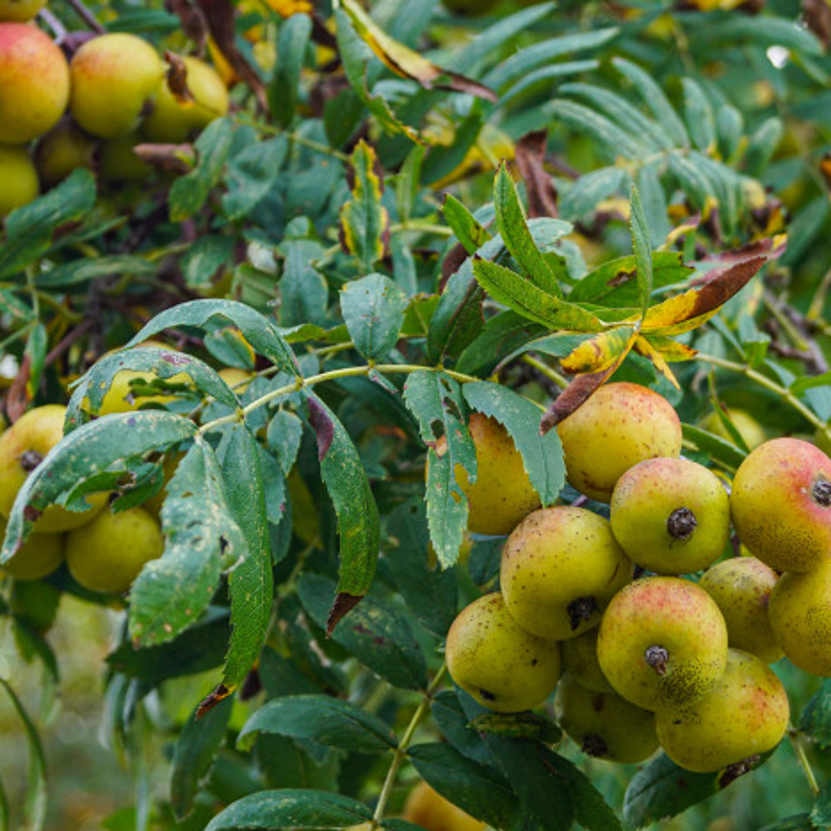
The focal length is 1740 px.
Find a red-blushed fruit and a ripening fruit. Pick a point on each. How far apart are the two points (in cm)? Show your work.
Red-blushed fruit: pixel (790, 504), depth ≈ 34.3 cm
Ripening fruit: pixel (662, 643), depth ≈ 33.4 cm
Difference across the image ≈ 3.8 cm
Depth difference = 34.3 - 33.4 = 0.9 cm
Total distance = √(difference across the image² + depth difference²) = √(3.8² + 0.9²) = 3.9 cm
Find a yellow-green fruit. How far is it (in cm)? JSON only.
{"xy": [561, 572], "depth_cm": 34.3}
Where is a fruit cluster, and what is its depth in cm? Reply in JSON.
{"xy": [643, 593], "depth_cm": 33.9}
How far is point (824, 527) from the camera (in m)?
0.34
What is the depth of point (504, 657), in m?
0.36
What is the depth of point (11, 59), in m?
0.45
